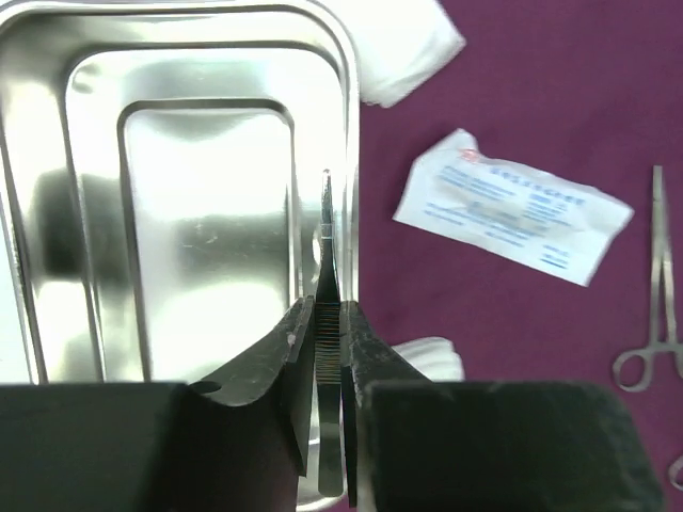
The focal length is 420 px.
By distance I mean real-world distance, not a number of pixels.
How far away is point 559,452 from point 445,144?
0.636 ft

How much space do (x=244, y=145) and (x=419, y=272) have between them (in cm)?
11.5

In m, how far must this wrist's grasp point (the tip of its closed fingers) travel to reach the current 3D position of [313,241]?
0.08

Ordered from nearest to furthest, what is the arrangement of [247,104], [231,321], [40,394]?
[40,394], [247,104], [231,321]

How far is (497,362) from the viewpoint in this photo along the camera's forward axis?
0.786 ft

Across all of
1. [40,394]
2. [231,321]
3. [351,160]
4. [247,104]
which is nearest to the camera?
[40,394]

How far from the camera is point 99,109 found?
21.3cm

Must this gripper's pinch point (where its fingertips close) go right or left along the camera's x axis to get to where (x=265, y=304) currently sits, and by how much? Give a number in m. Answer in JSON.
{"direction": "left", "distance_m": 0.039}

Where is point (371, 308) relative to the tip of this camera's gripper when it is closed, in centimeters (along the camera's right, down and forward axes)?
(2.1, 1.0, 8.4)

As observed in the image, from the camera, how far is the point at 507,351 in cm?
23.8

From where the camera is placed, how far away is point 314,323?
0.14 meters

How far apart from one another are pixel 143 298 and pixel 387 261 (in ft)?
0.46

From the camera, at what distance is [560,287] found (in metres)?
0.23

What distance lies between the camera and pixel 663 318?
0.761 feet

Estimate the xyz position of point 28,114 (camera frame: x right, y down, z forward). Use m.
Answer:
(-0.155, -0.072, 0.202)

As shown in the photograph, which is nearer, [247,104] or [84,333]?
[247,104]

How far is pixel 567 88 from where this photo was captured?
207mm

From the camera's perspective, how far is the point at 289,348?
0.10 m

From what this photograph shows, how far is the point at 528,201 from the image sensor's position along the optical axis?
21.0cm

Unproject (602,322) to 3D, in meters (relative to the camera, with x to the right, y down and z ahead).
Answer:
(0.145, 0.034, 0.233)

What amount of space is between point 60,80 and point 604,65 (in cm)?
27.2

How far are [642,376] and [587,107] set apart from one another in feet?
0.51

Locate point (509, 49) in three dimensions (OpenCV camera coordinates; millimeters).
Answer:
(81, -105, 204)

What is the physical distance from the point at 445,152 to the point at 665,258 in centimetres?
13.6

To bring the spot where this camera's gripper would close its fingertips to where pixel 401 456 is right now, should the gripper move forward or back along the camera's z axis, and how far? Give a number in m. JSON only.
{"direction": "back", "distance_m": 0.108}

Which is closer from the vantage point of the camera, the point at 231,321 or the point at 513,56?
the point at 513,56

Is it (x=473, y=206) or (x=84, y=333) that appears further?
(x=84, y=333)
